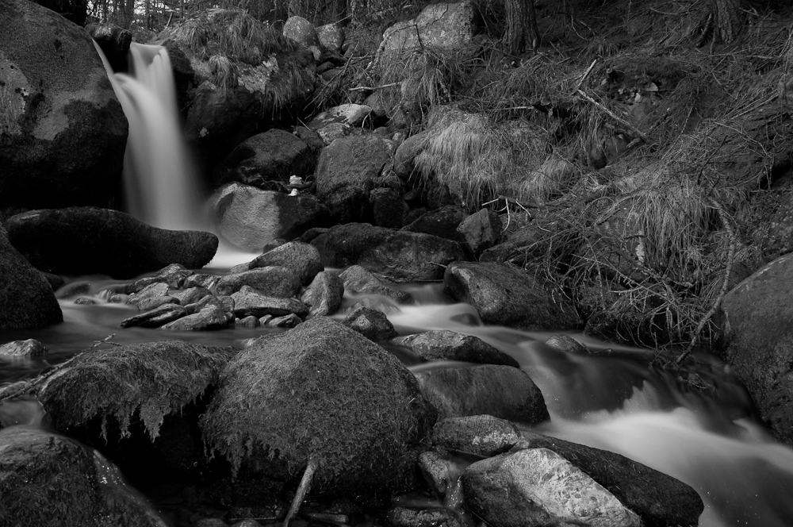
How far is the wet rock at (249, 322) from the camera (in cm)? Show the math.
Edge pixels: (234, 322), (259, 322)
Actual size ~ 21.5 cm
Apparent size = 259 - 234 = 25 px
Focal length ~ 620 px
Depth = focal length * actual size / apparent size = 620 * 21.5 / 25 = 533.2 cm
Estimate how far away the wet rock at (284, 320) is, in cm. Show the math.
Edge pixels: (267, 326), (301, 318)
Actual size ~ 30.3 cm
Apparent size = sqrt((301 - 267)**2 + (326 - 318)**2) = 35 px
Depth = focal length * actual size / apparent size = 620 * 30.3 / 35 = 536.7 cm
